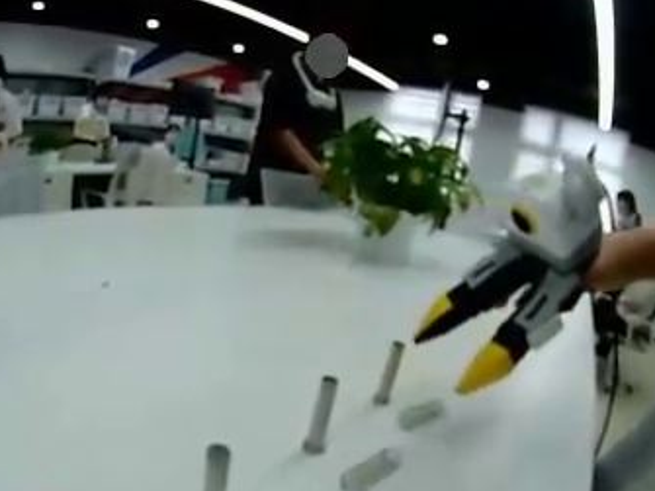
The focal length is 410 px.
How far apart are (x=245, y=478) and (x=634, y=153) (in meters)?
5.045

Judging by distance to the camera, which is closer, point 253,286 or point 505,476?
point 505,476

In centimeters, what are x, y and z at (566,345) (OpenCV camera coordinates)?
(42.5, 15.8, 63.1)

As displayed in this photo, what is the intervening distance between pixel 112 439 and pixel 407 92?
5.372 metres

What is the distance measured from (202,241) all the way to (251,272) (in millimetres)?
218

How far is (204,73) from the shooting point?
4.984m

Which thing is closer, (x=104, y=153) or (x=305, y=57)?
(x=305, y=57)

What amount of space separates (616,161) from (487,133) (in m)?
1.584

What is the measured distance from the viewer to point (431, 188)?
0.907m

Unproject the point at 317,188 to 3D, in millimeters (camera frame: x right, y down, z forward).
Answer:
(-37, -223, 1612)

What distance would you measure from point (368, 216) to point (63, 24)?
485.3 cm

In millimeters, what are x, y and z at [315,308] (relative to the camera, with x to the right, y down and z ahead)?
(-16, 85, 562)

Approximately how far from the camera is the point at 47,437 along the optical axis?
20.6 centimetres

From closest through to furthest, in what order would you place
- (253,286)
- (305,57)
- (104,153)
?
(253,286) < (305,57) < (104,153)

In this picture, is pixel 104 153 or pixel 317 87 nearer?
pixel 317 87

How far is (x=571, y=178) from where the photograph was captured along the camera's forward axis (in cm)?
26.3

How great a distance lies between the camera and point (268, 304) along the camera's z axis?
1.773 feet

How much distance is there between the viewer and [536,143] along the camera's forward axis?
4.308 metres

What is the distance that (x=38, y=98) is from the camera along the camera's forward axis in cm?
360.5

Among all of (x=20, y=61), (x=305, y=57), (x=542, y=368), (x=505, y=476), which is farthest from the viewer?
(x=20, y=61)

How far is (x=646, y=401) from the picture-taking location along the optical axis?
2.200m

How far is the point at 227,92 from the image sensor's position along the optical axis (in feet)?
16.816

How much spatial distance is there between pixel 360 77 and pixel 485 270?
5.496m
